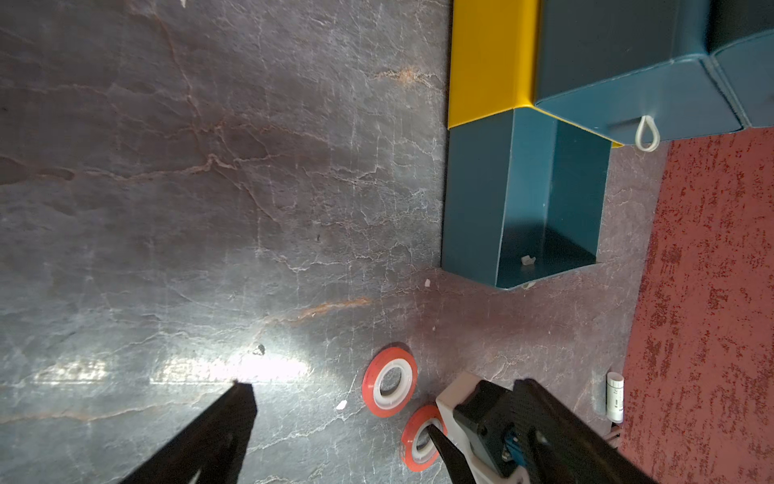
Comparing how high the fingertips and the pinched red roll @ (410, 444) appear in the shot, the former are higher.
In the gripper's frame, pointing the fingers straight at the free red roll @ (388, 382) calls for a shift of 0.4 cm right and 11.9 cm down.
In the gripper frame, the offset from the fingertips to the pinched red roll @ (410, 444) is 2.4 cm right, 17.7 cm down and 7.9 cm forward.
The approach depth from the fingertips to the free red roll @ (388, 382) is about 9.4 cm.
